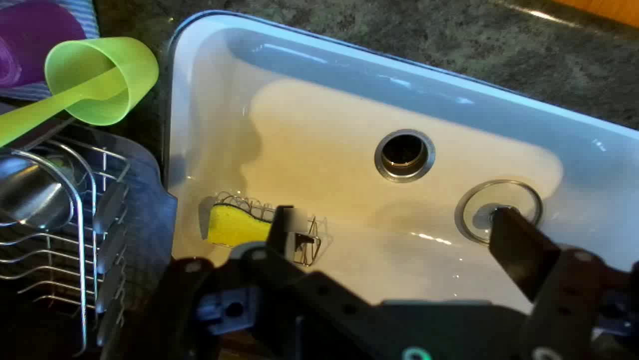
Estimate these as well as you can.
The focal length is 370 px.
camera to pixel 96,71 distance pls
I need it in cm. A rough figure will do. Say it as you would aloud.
thirty-seven centimetres
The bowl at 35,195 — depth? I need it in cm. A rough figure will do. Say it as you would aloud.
thirty-nine centimetres
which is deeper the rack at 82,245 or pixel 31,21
the rack at 82,245
